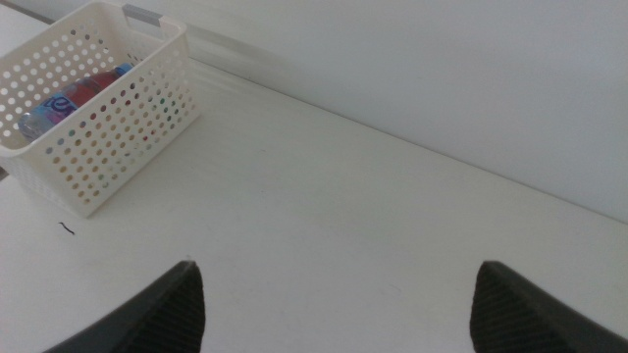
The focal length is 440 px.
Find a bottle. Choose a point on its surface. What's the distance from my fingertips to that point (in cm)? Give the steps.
Where the fingertips would meet: at (335, 298), depth: about 11.9 cm
Bottle: at (57, 107), depth: about 57.0 cm
Ahead = object depth - fingertip depth = 57.0 - 11.9 = 45.1 cm
Right of the fingertips: about -32.7 cm
Down from the fingertips: about -12.4 cm
Straight-line distance = sqrt(ahead^2 + right^2 + down^2) = sqrt(45.1^2 + (-32.7)^2 + (-12.4)^2) = 57.1 cm
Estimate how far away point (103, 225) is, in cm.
56.2
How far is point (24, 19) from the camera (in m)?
0.916
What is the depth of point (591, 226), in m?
0.517
